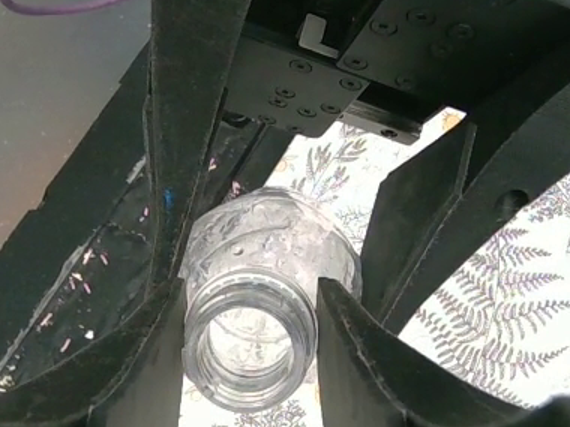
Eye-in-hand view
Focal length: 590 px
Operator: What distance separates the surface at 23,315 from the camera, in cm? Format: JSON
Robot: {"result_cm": 40.3}
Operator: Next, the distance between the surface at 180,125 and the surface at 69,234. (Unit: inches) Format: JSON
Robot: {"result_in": 12.5}
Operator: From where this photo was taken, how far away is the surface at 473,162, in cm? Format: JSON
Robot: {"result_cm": 14.8}
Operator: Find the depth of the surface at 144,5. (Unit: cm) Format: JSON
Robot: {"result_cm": 50.5}
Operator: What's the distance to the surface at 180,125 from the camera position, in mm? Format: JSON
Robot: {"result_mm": 140}
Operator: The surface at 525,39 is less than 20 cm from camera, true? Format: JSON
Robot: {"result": true}
